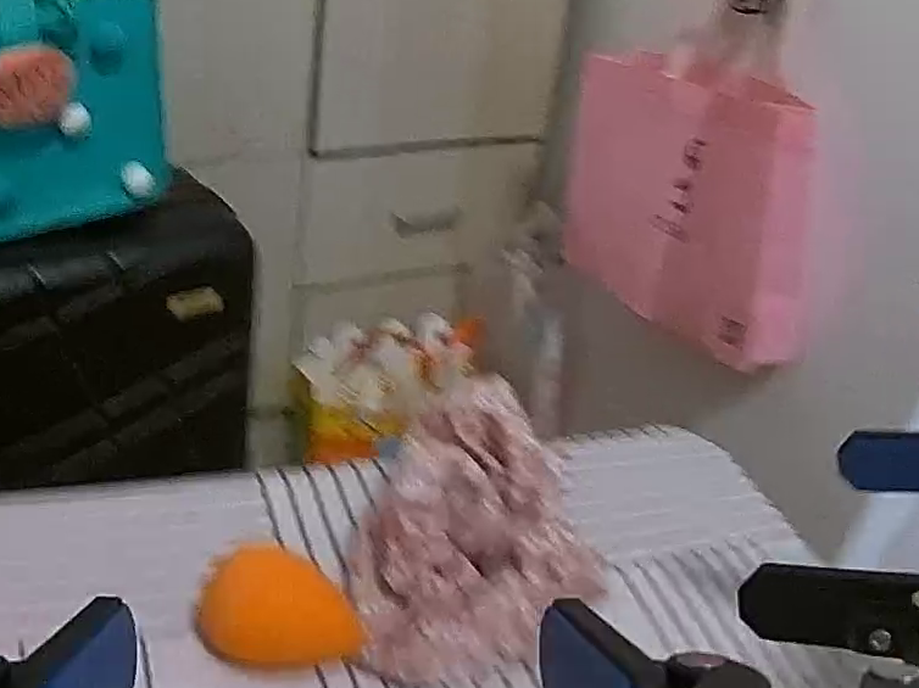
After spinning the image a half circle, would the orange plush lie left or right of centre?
right
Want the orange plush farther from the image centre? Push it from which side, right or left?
right
